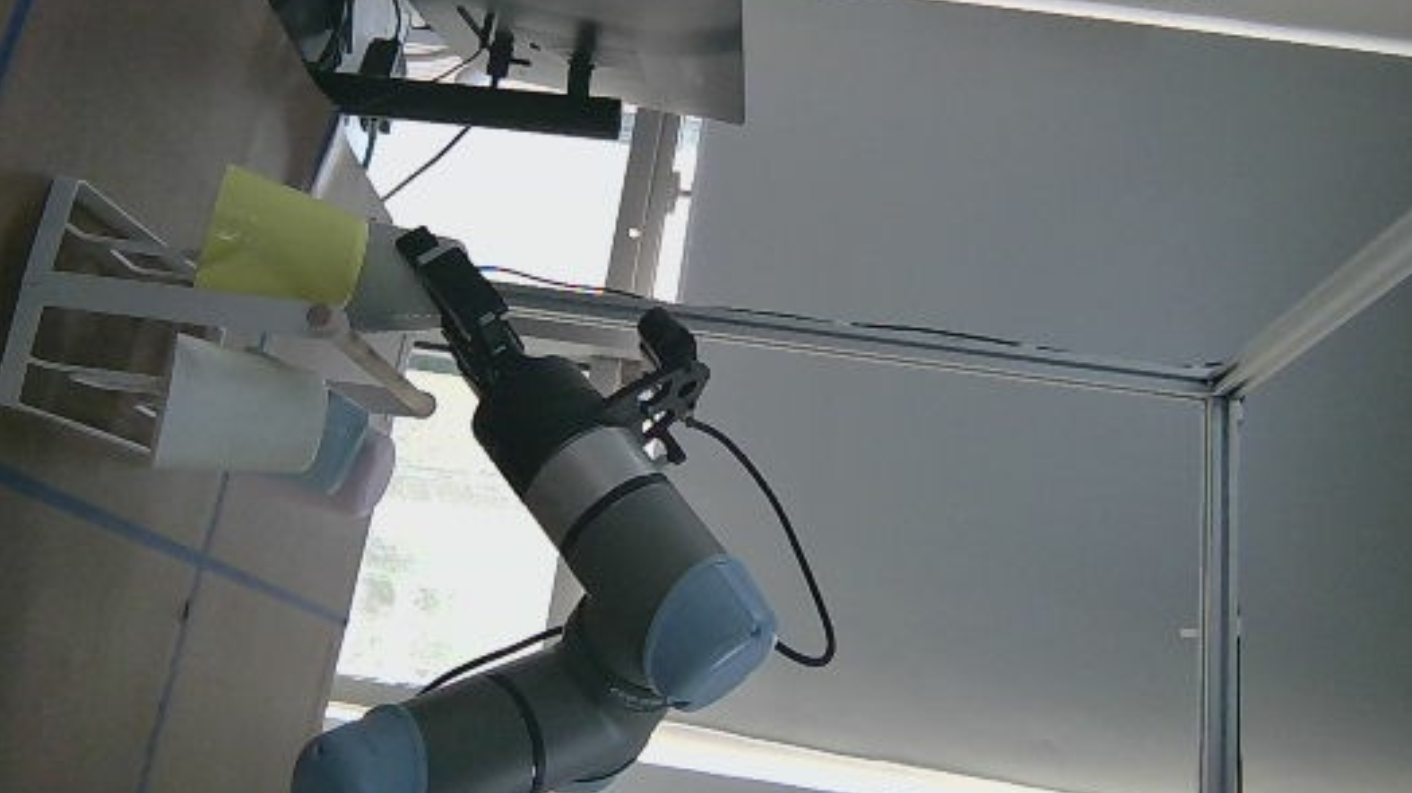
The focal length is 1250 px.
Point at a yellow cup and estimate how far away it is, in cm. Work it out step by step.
Position in the image: (278, 243)
Endpoints: (212, 224), (359, 265)
Span in the image = √((359 - 212)² + (265 - 224)²) = 153 px
Physical span ≈ 8.3 cm
Distance from the camera = focal length · physical span / span in the image = 1250 · 8.3 / 153 = 67.8 cm
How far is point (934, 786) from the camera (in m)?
2.35
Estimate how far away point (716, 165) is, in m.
2.83
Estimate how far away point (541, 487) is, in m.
0.64
